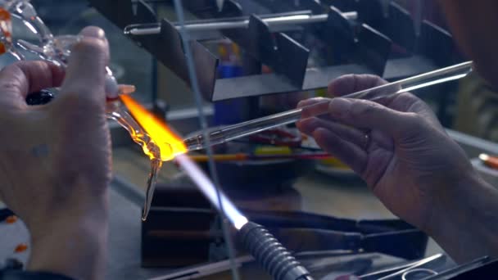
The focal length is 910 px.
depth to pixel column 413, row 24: 0.82 metres.
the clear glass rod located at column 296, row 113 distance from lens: 0.71 metres.
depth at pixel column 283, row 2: 0.82 metres.
